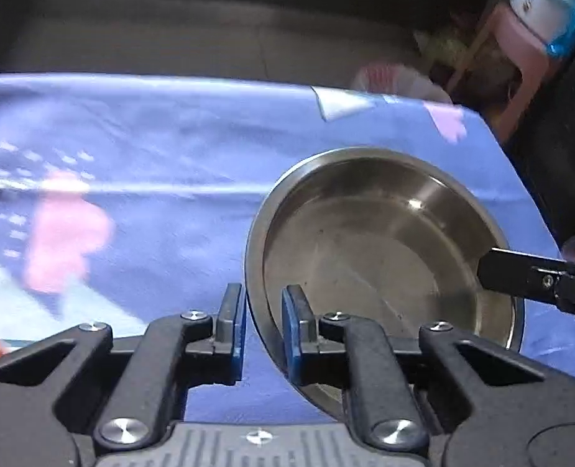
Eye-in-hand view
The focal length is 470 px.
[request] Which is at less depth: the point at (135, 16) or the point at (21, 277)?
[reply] It's the point at (21, 277).
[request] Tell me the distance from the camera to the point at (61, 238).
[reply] It's about 0.252 m away.
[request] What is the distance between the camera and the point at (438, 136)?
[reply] The camera is 0.394 m from the point at (438, 136).
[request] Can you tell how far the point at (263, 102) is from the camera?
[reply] It's roughly 0.358 m from the lens.
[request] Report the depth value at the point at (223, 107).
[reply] The point at (223, 107) sits about 0.346 m away.
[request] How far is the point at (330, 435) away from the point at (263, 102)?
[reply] Around 0.323 m.
